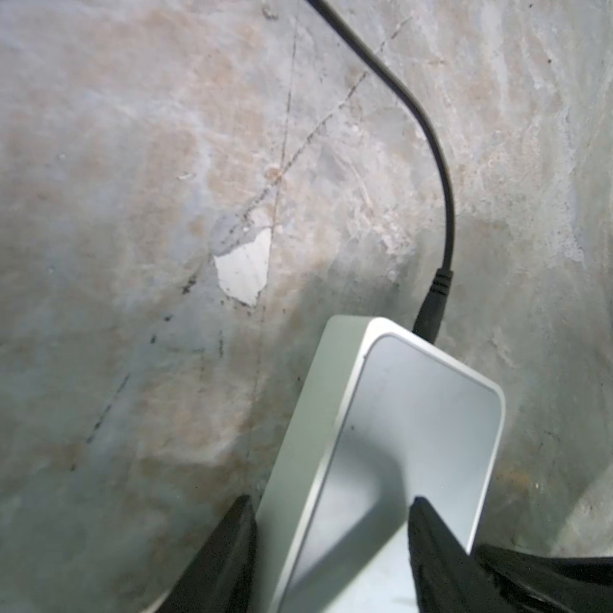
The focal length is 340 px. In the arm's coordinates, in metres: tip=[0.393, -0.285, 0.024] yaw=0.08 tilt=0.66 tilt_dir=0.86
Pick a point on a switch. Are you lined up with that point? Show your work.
Switch: at (406, 414)
Where the gripper would land if it went straight down: (329, 514)
Gap right in the picture ≈ 0.020 m
Gap up in the picture ≈ 0.024 m
Picture right, in the arm's axes = (cos(yaw), sin(yaw)) = (cos(0.08), sin(0.08)) = (0.997, 0.080)
Picture up, in the arm's axes = (-sin(yaw), cos(yaw)) = (-0.080, 0.997)
Move = gap right × picture right + gap up × picture up = 0.020 × (0.997, 0.080) + 0.024 × (-0.080, 0.997) = (0.018, 0.026) m
New position = tip + move = (0.393, -0.285) + (0.018, 0.026) = (0.411, -0.259) m
Distance to move = √(0.018² + 0.026²) = 0.032 m
Lined up (within 0.02 m)? 0.032 ≥ 0.02, so no
